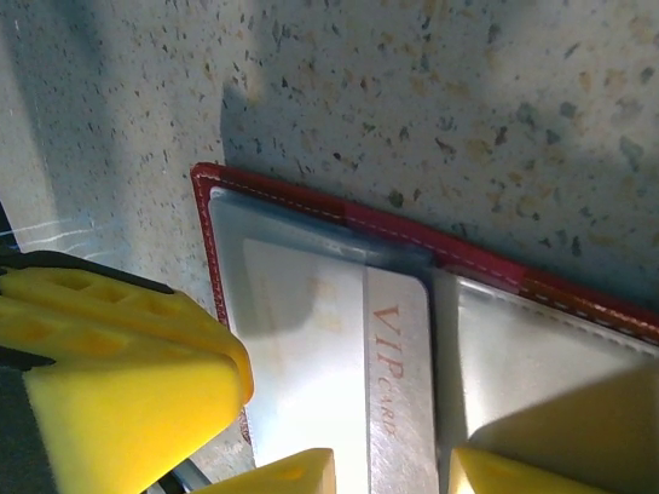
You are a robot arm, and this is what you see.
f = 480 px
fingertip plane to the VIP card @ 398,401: 10mm
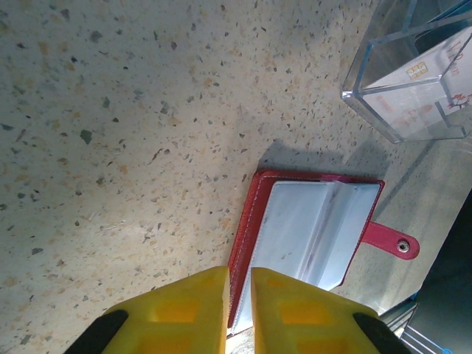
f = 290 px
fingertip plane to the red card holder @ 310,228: 79mm
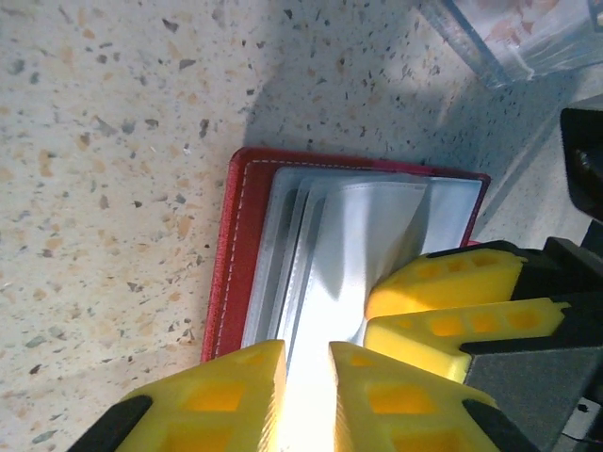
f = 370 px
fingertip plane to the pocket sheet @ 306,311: 34mm
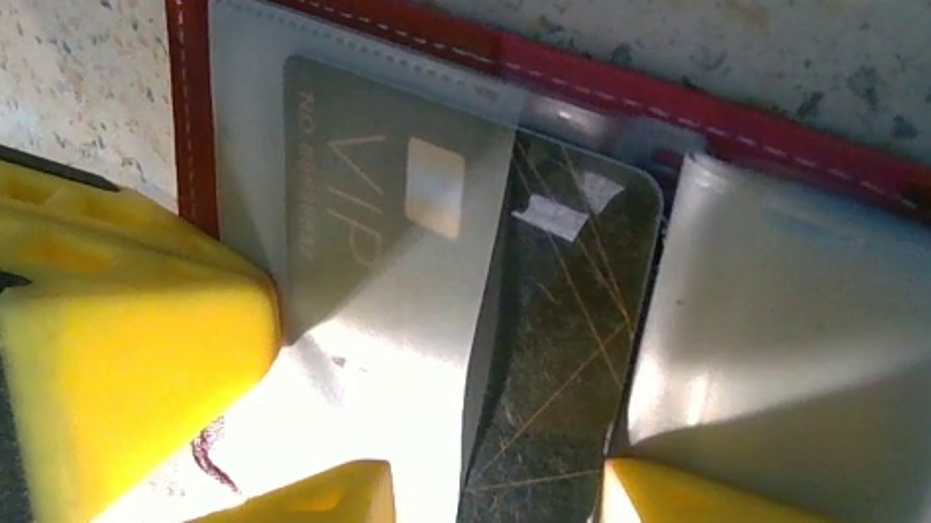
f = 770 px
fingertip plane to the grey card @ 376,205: 21mm
